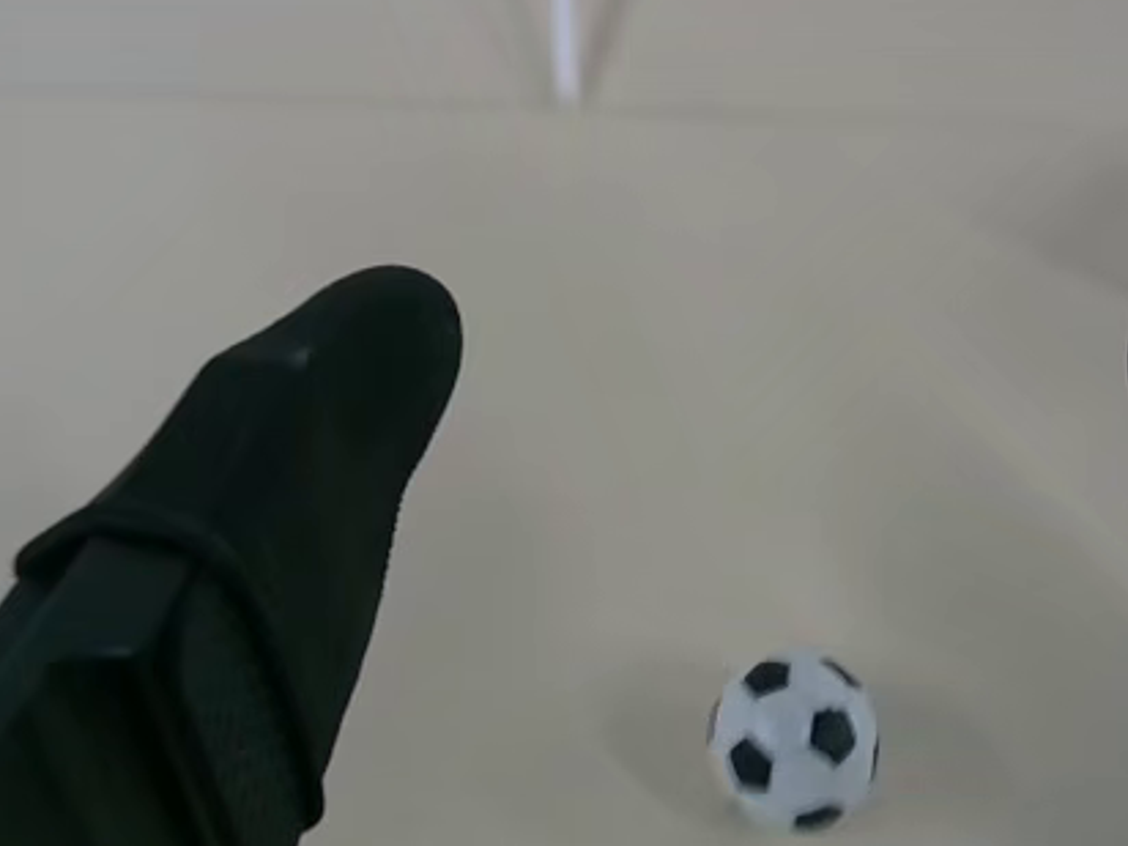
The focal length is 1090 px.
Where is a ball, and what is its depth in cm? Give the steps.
Pixel: (798, 737)
Endpoints: (792, 655), (792, 830)
Size in pixels = 830 - 655 = 175 px
Real size ~ 2.3 cm
Depth = focal length * real size / size in pixels = 1090 * 2.3 / 175 = 14.3 cm
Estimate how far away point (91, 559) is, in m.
0.061
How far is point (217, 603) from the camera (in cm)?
6.2
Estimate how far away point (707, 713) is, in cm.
15.4
